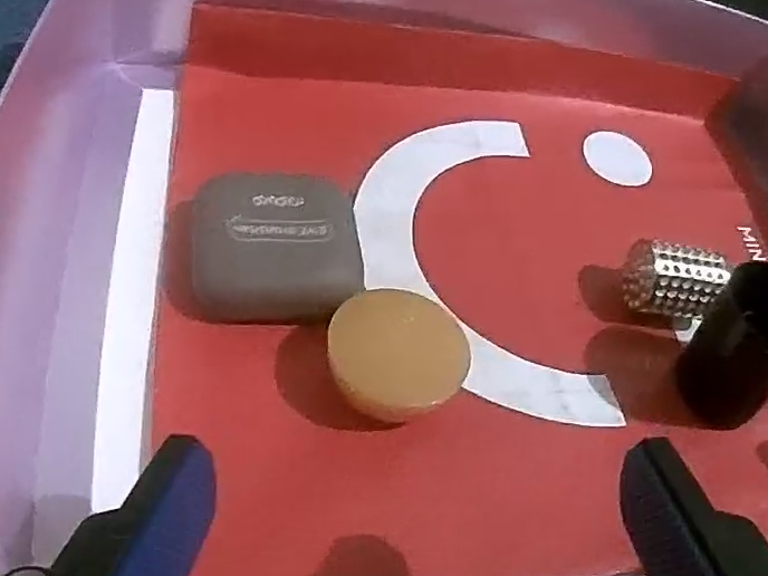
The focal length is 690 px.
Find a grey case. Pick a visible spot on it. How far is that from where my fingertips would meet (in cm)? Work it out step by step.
Where the fingertips would meet: at (412, 448), depth ≈ 13.1 cm
Grey case: at (274, 245), depth ≈ 19.1 cm
Forward = object depth − fingertip depth = 19.1 − 13.1 = 6.0 cm
Right of the fingertips ≈ -3.9 cm
Down from the fingertips ≈ -4.1 cm
Total distance = √(forward² + right² + down²) = √(6.0² + (-3.9)² + (-4.1)²) = 8.2 cm
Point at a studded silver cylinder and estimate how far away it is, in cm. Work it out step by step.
Pixel: (675, 278)
Edges: (667, 316), (682, 244)
Size in pixels = √((682 − 667)² + (316 − 244)²) = 74 px
Physical size ≈ 2.5 cm
Depth = focal length × physical size ÷ size in pixels = 690 × 2.5 ÷ 74 = 23.3 cm
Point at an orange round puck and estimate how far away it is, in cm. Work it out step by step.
Pixel: (399, 355)
Edges: (367, 290), (428, 412)
Size in pixels = √((428 − 367)² + (412 − 290)²) = 136 px
Physical size ≈ 3.7 cm
Depth = focal length × physical size ÷ size in pixels = 690 × 3.7 ÷ 136 = 18.8 cm
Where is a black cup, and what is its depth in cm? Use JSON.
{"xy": [749, 347], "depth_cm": 18.4}
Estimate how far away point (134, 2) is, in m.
0.232
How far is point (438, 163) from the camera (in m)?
0.257
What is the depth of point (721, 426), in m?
0.207
